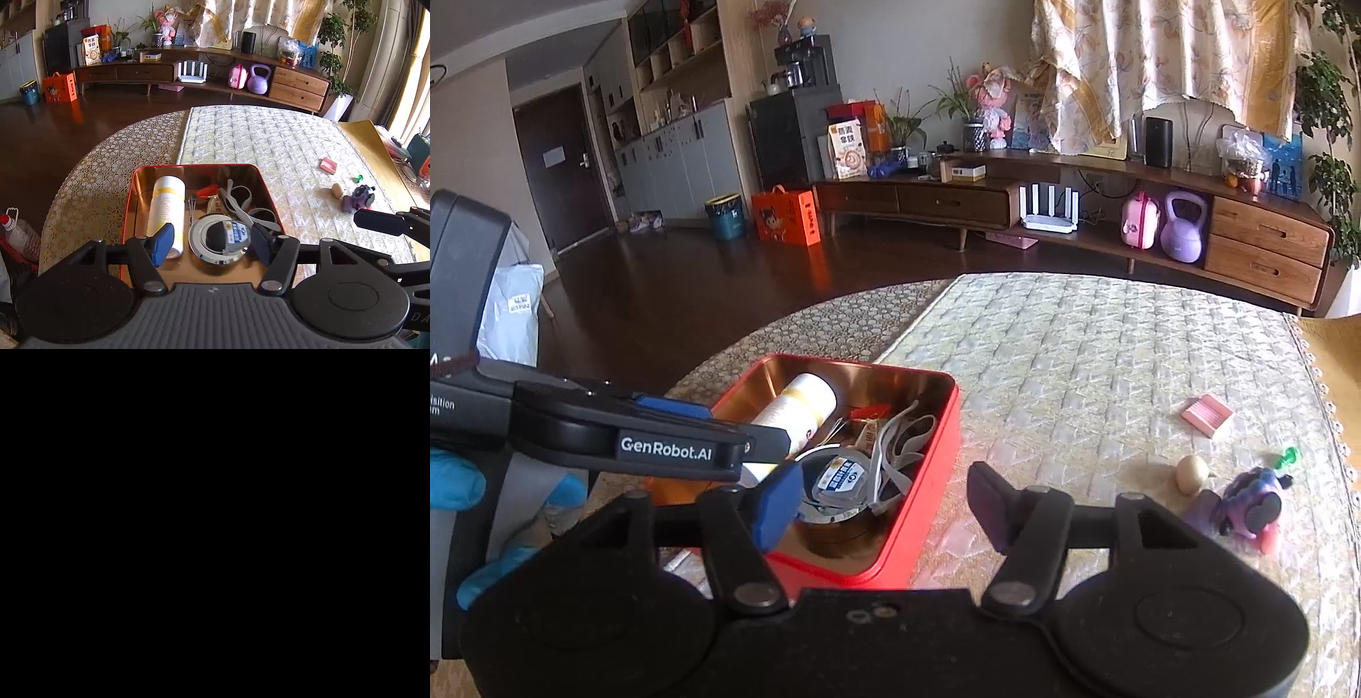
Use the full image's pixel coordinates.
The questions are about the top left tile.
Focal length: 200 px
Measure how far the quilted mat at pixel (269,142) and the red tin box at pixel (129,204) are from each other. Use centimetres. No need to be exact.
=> 35 cm
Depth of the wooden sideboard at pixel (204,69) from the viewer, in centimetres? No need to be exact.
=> 164 cm
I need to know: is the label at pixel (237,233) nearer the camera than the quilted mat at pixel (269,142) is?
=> yes
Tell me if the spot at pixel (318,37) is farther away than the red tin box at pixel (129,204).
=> yes
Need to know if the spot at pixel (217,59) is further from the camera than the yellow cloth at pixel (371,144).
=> yes
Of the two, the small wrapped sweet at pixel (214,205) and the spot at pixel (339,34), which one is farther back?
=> the spot at pixel (339,34)
